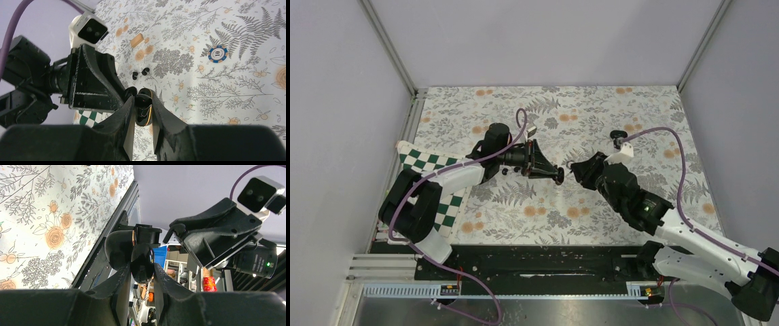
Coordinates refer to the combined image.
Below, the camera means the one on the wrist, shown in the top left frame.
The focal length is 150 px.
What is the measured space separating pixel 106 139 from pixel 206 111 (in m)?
0.302

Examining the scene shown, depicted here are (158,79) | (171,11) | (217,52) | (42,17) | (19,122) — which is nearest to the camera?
(19,122)

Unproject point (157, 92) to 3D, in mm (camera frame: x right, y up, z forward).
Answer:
(37, -27, 403)

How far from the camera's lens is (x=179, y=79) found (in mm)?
368

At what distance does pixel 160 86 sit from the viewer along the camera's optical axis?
40.1 centimetres

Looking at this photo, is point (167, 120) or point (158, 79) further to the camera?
point (158, 79)

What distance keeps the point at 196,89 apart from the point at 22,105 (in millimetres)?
338

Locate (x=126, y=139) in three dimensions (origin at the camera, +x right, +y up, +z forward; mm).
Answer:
(-11, -35, 88)

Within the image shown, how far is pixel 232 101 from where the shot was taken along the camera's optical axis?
282 mm

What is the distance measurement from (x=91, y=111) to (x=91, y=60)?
0.239 ft

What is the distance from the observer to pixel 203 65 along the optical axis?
1.101ft

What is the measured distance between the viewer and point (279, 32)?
25.9 cm

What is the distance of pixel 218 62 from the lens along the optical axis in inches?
12.35

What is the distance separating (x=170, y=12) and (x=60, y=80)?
35.9cm

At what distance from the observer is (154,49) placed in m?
0.444

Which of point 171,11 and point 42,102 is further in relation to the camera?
point 171,11

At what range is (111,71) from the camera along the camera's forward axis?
0.814 ft
